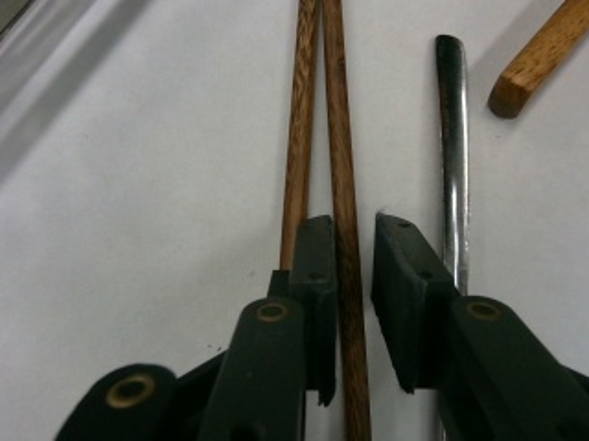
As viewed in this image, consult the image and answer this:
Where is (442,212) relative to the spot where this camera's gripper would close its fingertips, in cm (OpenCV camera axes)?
(2.6, -1.0, 0.0)

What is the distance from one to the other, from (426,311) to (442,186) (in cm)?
5.5

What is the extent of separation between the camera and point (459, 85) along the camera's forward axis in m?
0.12

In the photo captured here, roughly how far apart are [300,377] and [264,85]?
0.09 metres

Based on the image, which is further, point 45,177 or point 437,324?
point 45,177

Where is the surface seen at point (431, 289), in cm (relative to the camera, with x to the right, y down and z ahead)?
(2.4, 1.2, 6.8)

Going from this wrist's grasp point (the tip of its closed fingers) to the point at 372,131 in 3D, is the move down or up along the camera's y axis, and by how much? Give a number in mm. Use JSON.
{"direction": "up", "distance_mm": 34}

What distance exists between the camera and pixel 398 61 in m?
0.12

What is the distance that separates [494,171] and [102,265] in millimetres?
114

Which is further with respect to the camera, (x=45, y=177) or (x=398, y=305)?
(x=45, y=177)

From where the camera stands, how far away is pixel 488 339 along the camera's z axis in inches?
2.29

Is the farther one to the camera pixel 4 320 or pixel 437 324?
pixel 4 320

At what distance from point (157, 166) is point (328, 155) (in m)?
0.05

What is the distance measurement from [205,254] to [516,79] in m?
0.10

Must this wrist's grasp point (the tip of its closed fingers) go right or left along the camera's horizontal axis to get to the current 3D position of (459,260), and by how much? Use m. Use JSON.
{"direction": "right", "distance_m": 0.030}

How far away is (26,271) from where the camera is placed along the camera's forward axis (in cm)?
11.2

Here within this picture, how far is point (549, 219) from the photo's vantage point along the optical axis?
11.2cm

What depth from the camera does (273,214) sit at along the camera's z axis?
0.11 m

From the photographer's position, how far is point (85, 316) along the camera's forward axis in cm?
11.1

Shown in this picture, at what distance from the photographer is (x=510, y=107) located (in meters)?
0.11

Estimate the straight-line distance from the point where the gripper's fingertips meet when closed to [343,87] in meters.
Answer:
0.05

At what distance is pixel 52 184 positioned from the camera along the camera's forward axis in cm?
11.5

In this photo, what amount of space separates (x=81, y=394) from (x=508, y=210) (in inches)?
5.04

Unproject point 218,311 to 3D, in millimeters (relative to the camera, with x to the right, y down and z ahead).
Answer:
(-21, 25, 110)

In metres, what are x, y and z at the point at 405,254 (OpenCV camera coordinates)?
(0.022, 0.007, 0.078)
